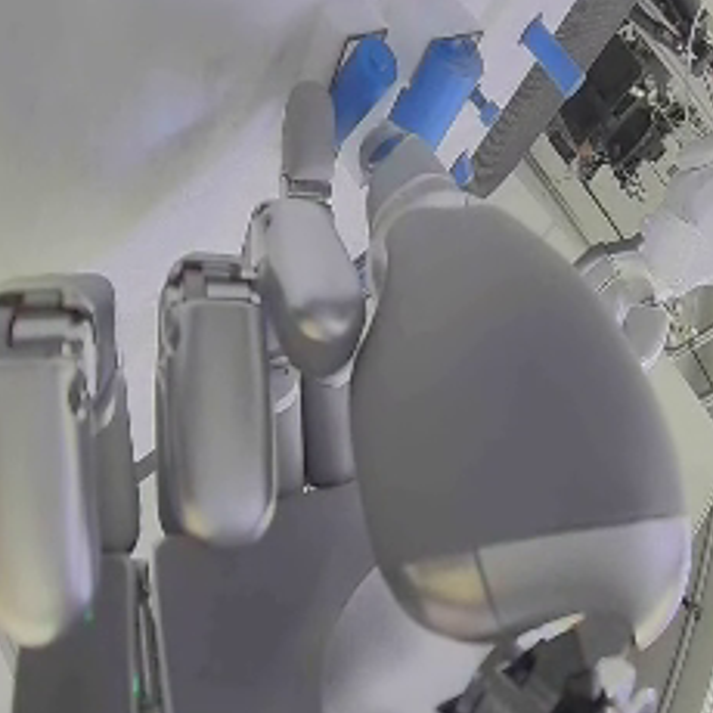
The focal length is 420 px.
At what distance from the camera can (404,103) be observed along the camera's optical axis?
14.0 cm

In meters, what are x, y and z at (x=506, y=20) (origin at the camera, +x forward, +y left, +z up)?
(0.186, -0.084, 0.144)

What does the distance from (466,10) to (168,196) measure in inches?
5.48

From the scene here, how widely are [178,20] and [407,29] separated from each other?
0.082m

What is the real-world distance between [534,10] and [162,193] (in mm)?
233

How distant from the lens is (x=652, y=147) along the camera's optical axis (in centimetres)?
143.5

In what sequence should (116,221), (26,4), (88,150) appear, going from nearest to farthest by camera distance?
(26,4) < (88,150) < (116,221)

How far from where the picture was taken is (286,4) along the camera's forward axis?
3.70 inches

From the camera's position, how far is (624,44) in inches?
49.65

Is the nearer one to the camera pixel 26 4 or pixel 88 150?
pixel 26 4

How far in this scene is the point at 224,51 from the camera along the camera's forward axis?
9.3 centimetres

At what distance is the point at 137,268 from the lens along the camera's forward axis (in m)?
0.140

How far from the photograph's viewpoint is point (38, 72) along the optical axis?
0.063m

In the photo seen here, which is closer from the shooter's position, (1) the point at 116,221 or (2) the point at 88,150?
(2) the point at 88,150

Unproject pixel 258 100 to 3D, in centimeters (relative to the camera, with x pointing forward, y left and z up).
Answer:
(11.7, 3.1, 6.3)

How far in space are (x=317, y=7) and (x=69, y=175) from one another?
7.9 centimetres

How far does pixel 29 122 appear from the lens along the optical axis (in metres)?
0.069

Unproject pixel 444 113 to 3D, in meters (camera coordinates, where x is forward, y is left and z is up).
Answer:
(0.140, -0.033, 0.071)

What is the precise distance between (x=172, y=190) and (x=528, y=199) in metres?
1.523

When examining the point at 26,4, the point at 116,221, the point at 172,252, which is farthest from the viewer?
the point at 172,252

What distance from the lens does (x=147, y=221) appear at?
0.409ft
